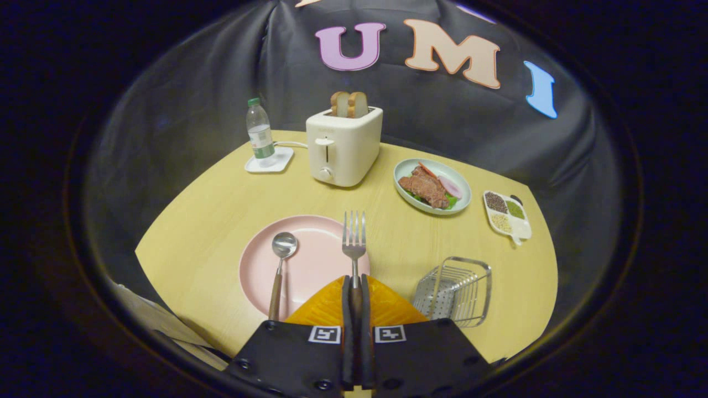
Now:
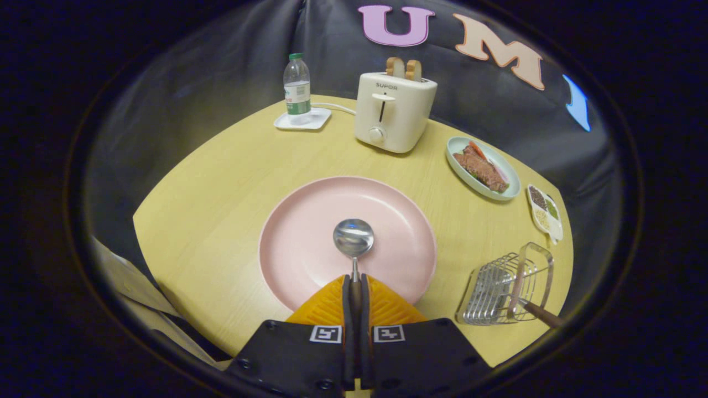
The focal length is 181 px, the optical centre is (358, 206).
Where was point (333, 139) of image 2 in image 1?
[295, 178]
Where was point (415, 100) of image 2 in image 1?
[352, 139]
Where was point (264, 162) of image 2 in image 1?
[239, 205]
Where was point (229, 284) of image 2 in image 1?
[224, 303]
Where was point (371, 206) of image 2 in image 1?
[323, 238]
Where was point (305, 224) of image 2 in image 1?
[273, 256]
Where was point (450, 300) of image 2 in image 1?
hidden
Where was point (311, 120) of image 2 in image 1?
[276, 161]
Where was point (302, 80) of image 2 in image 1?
[263, 125]
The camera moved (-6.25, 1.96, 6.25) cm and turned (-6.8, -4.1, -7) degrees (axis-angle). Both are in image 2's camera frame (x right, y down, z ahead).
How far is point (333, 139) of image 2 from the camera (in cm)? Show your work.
Same point in image 1: (295, 178)
Lens distortion: too large to triangulate
Depth by eye ~ 36.3 cm
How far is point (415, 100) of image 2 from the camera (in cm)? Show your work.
Same point in image 1: (352, 139)
Lens distortion: too large to triangulate
Depth by eye ~ 23.3 cm
